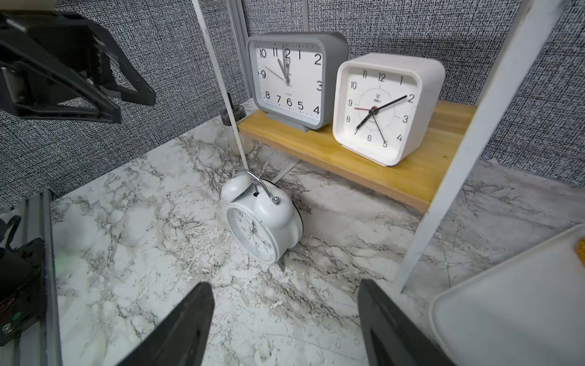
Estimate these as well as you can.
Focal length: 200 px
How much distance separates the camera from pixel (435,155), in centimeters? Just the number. 21.9
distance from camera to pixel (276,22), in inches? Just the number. 27.0
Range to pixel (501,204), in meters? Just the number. 0.348
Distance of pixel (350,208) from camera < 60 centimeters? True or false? True.
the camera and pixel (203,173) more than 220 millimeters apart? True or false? True.
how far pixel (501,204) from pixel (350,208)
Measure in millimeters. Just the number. 249
